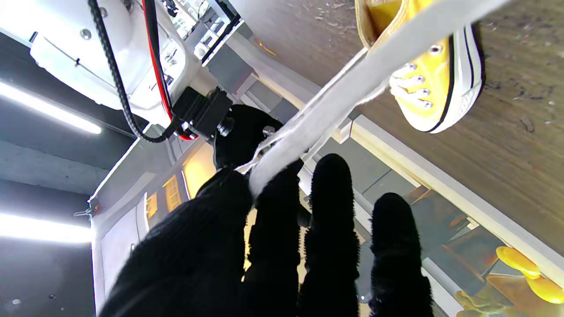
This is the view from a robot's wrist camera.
The depth at the point at (118, 231) is nine hundred forty-three millimetres.
The camera sees the point at (471, 295) at a depth of three hundred sixty-six millimetres.
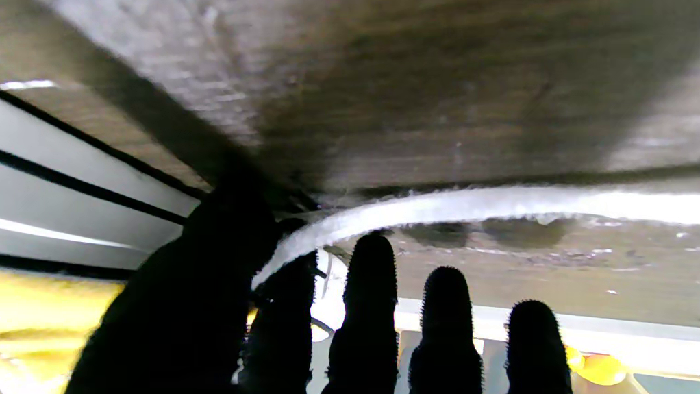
The depth at the point at (499, 360) is three hundred eighty-nine millimetres.
The camera sees the point at (316, 166) at a depth of eighty-eight millimetres.
